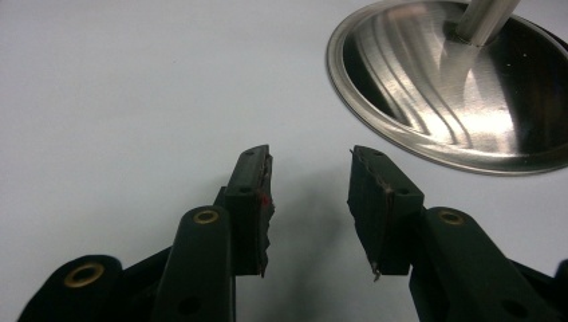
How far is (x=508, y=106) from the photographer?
0.146m

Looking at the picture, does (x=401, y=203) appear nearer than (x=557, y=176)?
Yes

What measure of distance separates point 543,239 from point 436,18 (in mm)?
145

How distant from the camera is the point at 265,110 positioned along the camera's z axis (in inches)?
5.93

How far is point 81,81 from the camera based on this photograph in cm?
16.4

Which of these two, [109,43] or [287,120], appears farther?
[109,43]

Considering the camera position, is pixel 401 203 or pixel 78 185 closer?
pixel 401 203

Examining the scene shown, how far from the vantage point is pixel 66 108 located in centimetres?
15.2

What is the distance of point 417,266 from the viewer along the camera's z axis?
6.1 cm

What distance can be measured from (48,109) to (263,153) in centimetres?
13.5

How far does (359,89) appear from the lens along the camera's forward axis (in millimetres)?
154

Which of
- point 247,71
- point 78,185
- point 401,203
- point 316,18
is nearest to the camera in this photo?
point 401,203

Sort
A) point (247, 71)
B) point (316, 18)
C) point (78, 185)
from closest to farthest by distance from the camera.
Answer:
point (78, 185), point (247, 71), point (316, 18)

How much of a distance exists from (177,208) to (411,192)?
9.2 centimetres

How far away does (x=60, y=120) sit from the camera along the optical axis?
5.79 inches

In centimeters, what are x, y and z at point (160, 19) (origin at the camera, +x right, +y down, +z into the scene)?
(-8.5, -9.7, 19.7)

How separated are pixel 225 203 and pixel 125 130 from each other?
102 mm

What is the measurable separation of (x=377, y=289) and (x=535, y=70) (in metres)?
0.148

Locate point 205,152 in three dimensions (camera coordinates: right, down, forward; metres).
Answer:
(-0.037, -0.004, 0.136)

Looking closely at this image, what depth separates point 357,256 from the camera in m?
0.109

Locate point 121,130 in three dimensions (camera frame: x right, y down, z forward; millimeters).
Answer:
(-81, -15, 143)

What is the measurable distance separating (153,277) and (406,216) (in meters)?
0.056

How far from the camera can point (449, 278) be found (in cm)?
4.8
